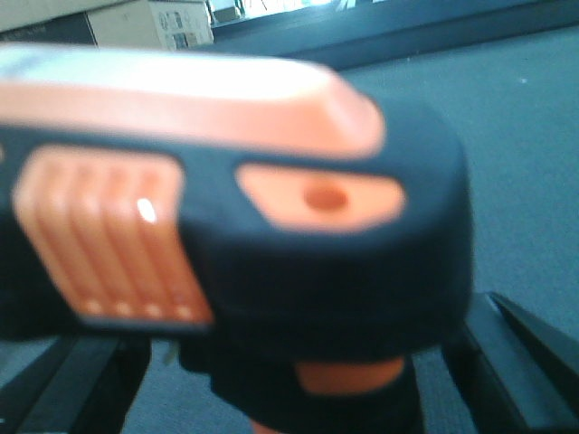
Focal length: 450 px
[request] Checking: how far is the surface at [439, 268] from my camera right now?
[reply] ~52 mm
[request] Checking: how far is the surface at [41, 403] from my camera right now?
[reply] ~71 mm
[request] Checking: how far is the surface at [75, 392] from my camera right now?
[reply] ~75 mm
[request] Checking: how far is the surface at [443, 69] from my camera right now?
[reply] ~582 mm
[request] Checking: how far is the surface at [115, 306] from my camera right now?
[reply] ~60 mm
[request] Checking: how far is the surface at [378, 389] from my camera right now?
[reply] ~68 mm
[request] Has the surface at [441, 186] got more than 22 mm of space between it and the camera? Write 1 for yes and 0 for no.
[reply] 1
